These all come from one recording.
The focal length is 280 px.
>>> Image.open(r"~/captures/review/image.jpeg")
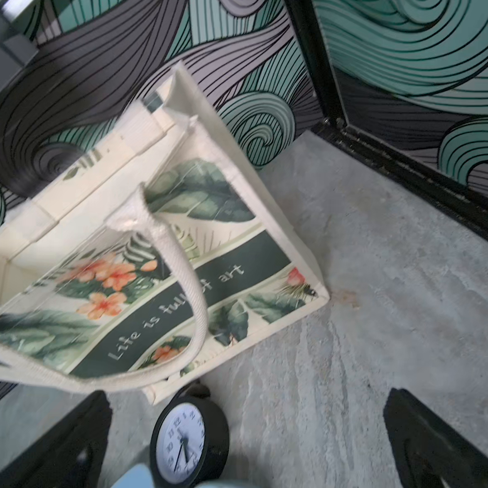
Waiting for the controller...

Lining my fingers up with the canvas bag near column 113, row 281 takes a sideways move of 0.113 meters to the left.
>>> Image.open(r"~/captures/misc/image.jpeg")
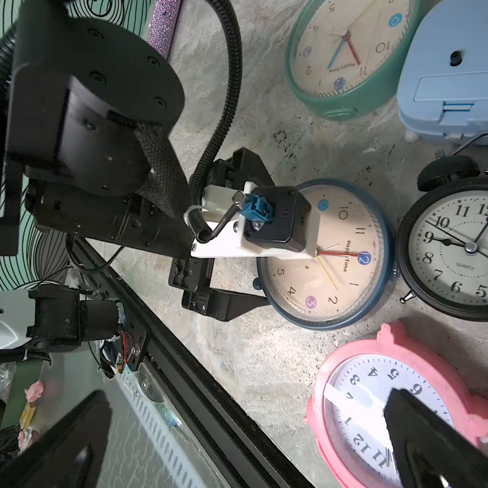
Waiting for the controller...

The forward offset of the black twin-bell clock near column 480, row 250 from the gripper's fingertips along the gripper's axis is 0.090 meters.
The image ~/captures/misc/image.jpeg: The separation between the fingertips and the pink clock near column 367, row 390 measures 0.149 meters.
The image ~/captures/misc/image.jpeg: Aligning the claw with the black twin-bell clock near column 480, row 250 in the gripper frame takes 0.143 meters to the right and 0.010 meters up.
